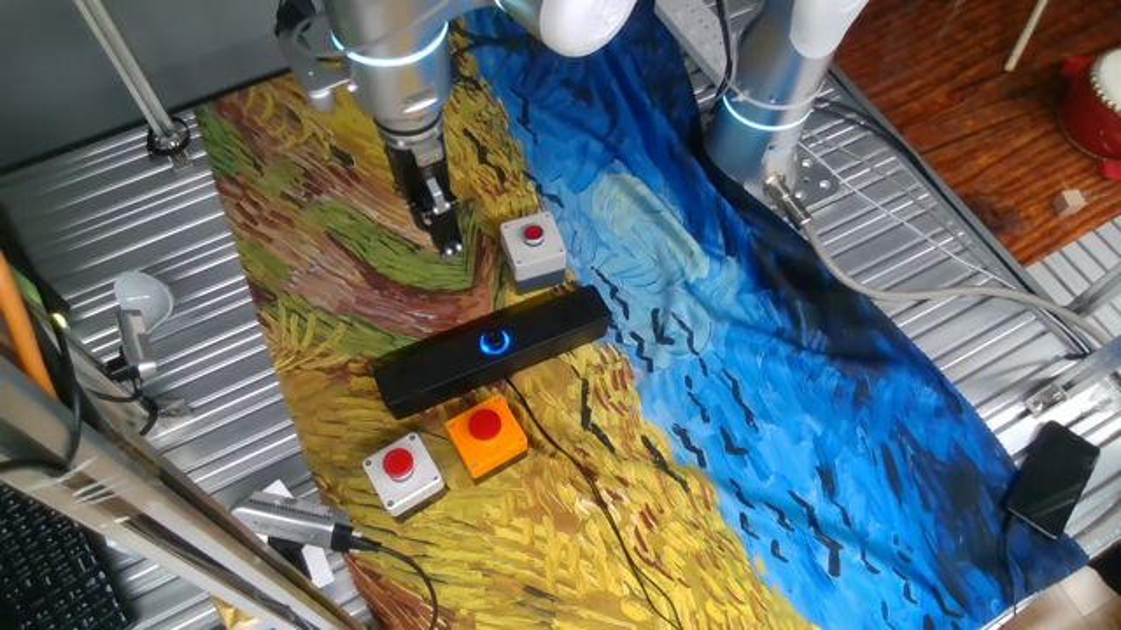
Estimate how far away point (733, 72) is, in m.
1.052
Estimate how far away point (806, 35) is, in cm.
92.9
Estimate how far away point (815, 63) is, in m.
0.985
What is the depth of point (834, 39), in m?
0.961
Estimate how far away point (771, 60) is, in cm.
98.4
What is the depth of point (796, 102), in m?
1.041
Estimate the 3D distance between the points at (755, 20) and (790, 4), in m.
0.086
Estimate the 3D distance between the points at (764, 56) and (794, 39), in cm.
5.2
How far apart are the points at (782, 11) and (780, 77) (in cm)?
9.8
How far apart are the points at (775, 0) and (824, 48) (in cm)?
9.2
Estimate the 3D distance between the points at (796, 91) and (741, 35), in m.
0.099
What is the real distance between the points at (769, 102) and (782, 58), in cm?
7.4
